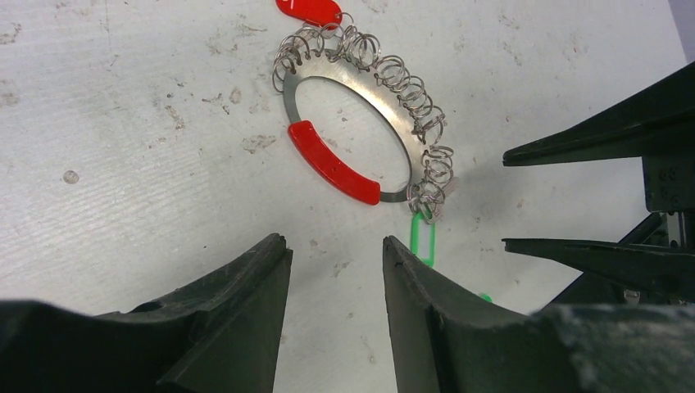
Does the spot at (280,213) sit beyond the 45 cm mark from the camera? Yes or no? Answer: no
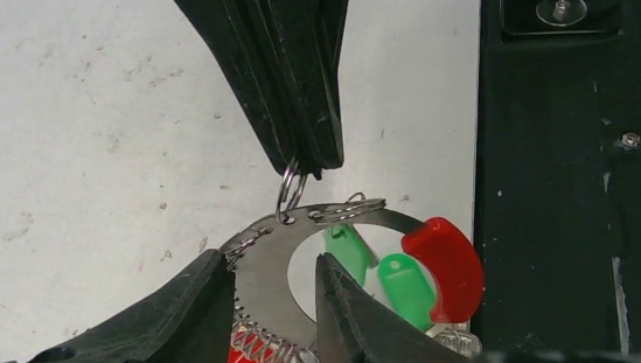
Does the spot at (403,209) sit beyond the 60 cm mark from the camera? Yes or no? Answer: no
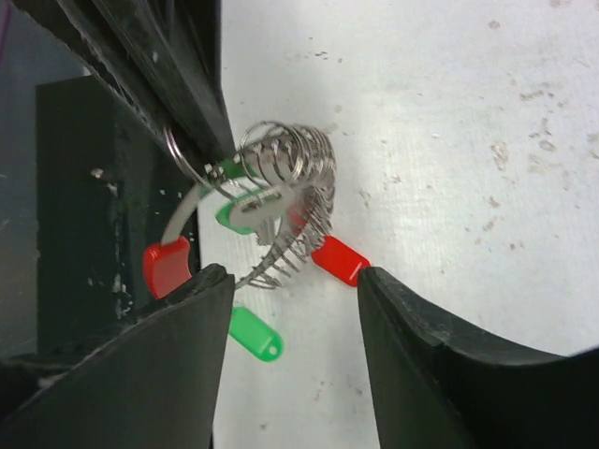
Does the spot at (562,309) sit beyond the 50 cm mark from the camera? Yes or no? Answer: no
